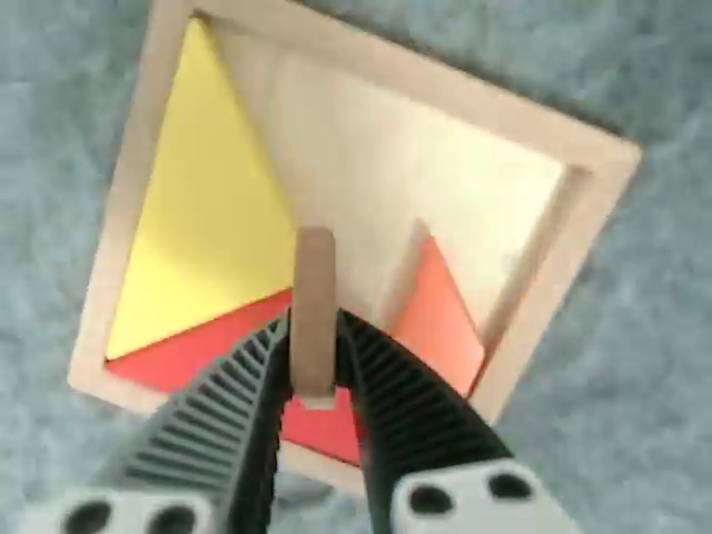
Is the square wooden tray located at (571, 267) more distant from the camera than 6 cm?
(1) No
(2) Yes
2
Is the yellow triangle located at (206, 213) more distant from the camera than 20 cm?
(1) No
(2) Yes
1
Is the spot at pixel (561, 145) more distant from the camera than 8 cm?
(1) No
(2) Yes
2
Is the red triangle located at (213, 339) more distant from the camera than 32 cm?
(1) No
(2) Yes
1
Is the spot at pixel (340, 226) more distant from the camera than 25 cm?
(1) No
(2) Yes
1
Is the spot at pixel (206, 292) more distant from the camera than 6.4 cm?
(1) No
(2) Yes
2
